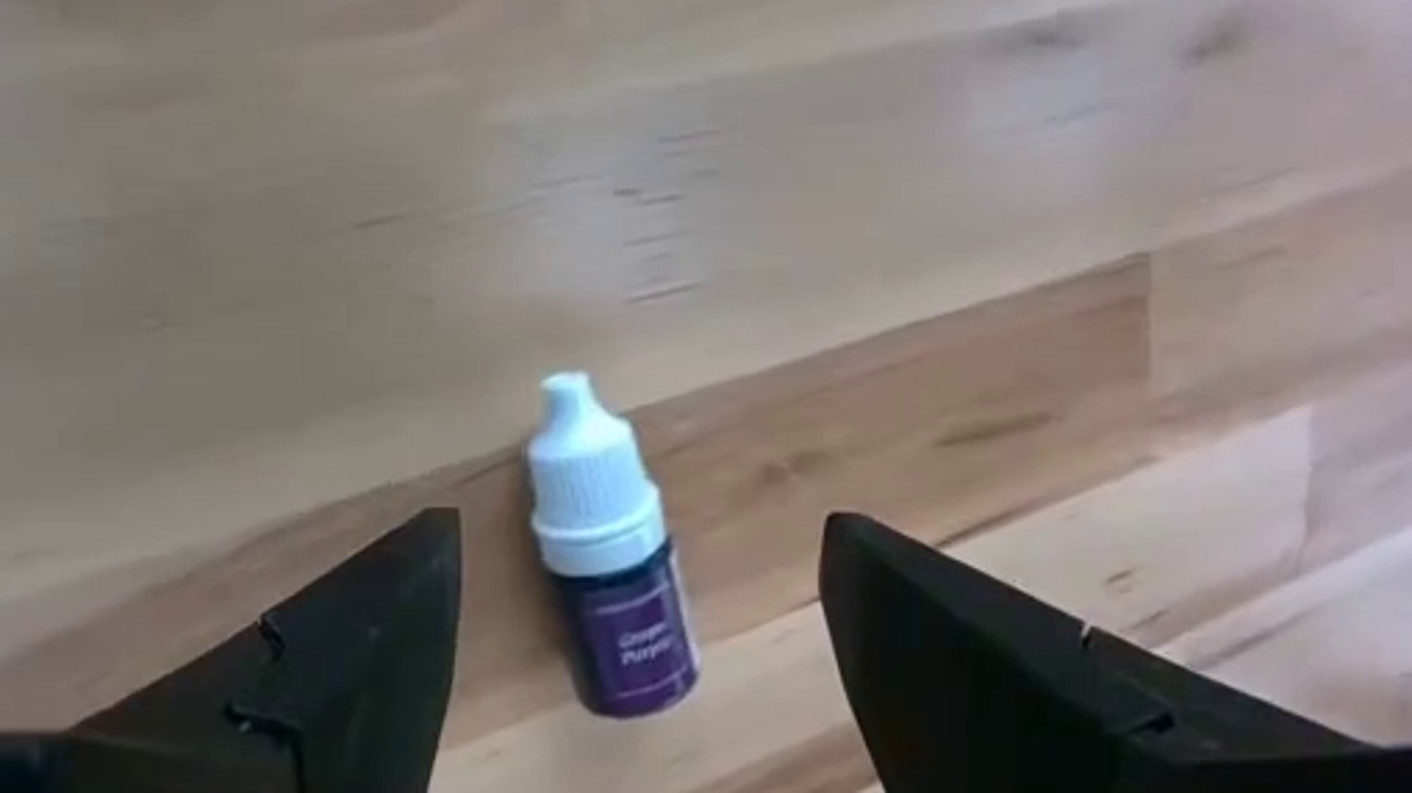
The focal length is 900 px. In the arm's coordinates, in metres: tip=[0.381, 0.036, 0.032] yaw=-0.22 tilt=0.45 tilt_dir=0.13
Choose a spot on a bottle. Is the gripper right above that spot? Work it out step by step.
Bottle: pixel (597, 517)
Going straight down, the gripper lands at: (583, 507)
Error right in the image ≈ 0.002 m
Error up in the image ≈ -0.002 m
Image right, in the arm's axes = (cos(yaw), sin(yaw)) = (cos(-0.22), sin(-0.22)) = (0.976, -0.218)
Image up, in the arm's axes = (-sin(yaw), cos(yaw)) = (0.218, 0.976)
Move = error right * image right + error up * image up = 0.002 * (0.976, -0.218) + (-0.002) * (0.218, 0.976) = (0.002, -0.002) m
New position = tip + move = (0.381, 0.036) + (0.002, -0.002) = (0.383, 0.034) m
Length of the move = sqrt(0.002^2 + (-0.002)^2) = 0.003 m
Lined up (within 0.02 m)? 0.003 < 0.02, so yes
